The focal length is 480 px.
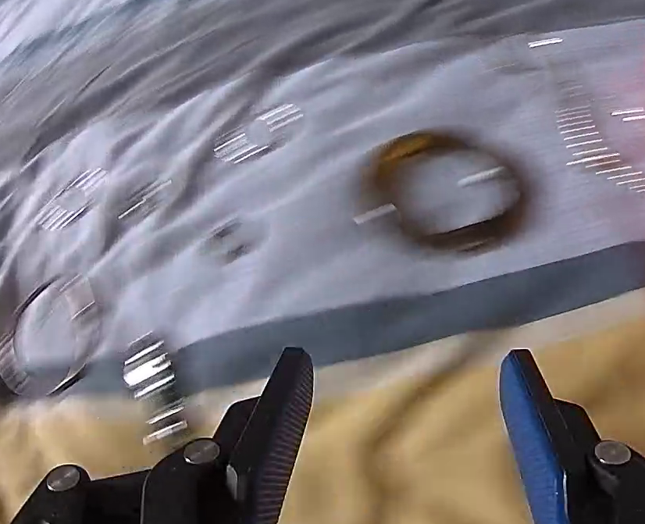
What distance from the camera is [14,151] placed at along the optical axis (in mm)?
344

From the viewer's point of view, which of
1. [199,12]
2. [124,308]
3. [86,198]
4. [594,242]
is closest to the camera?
[594,242]

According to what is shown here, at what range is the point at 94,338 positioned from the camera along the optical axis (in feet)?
0.741

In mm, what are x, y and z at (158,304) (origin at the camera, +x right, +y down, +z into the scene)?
(-81, 21, 226)

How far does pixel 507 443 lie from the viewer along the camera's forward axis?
151 mm

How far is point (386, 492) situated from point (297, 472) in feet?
0.110

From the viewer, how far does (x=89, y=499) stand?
71 mm

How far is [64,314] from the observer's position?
9.37 inches

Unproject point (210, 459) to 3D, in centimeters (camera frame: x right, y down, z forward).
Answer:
(-2.0, 3.4, 7.6)

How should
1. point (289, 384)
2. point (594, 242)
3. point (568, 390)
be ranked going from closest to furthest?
point (289, 384) < point (568, 390) < point (594, 242)

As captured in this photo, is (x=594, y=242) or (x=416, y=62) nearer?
(x=594, y=242)

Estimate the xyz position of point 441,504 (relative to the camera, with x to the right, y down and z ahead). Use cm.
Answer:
(3.8, 8.4, 14.8)

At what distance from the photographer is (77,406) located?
205 mm

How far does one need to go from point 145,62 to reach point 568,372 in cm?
37.8

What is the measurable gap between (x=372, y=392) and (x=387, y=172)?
0.114 meters

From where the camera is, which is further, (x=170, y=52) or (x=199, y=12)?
(x=199, y=12)

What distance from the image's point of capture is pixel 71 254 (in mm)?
259

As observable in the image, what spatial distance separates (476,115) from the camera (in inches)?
9.80

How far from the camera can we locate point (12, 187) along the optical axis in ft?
1.033

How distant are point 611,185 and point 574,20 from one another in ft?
0.539

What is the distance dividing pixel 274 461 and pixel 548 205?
0.590ft

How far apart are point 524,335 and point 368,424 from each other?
6.9 cm

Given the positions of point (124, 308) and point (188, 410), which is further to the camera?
point (124, 308)
